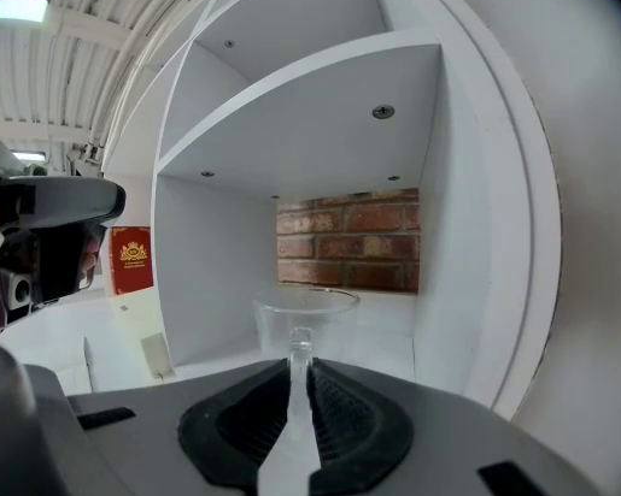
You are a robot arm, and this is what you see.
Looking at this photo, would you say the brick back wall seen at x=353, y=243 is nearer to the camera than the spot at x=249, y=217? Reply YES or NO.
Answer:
NO
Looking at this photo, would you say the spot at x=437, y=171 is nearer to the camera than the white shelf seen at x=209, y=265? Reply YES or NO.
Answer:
YES
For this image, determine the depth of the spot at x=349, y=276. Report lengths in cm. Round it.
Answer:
39
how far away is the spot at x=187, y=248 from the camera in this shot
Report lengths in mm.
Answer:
198
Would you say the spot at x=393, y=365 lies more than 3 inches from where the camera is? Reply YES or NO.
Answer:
YES
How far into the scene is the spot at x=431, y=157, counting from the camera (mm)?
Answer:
136
